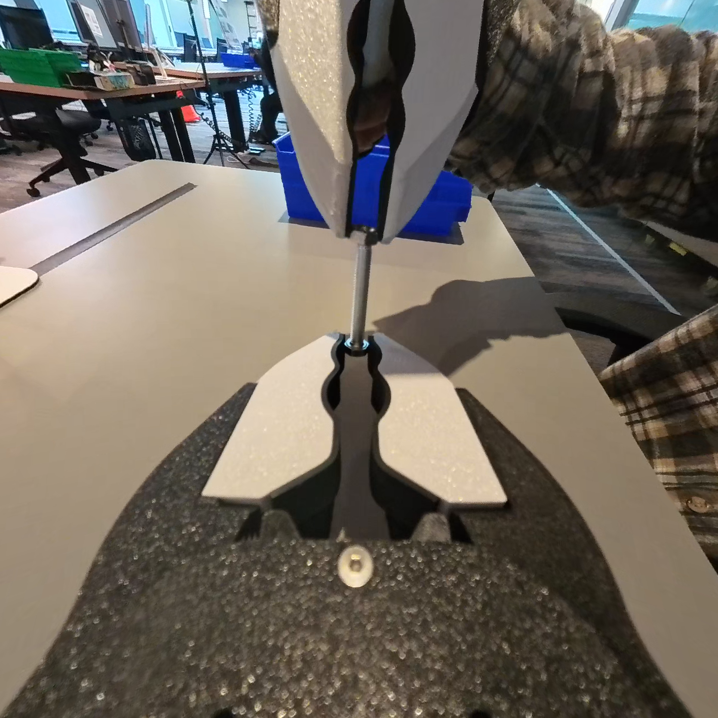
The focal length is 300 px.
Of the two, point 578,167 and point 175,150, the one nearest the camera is point 578,167.
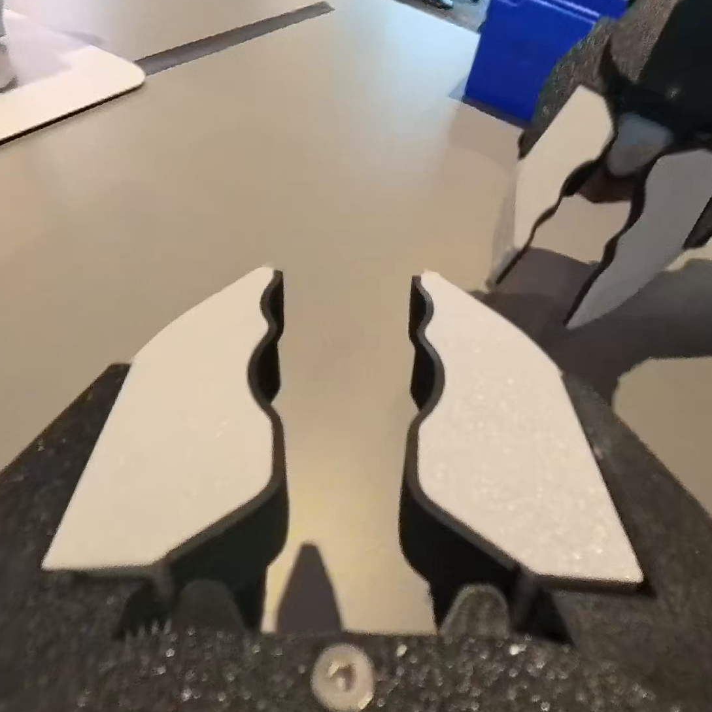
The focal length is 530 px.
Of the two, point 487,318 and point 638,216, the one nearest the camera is point 487,318.
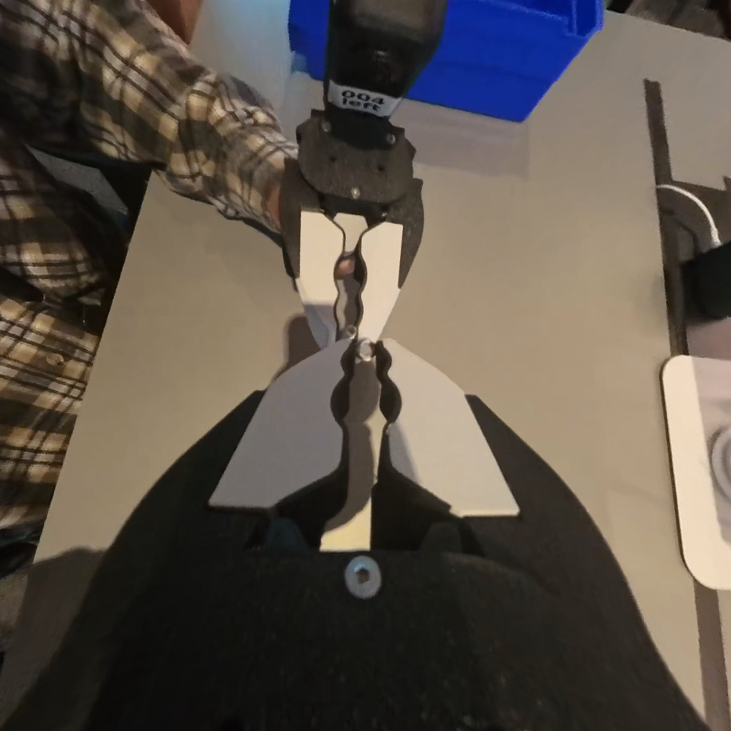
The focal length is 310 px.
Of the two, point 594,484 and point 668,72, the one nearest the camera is point 594,484.
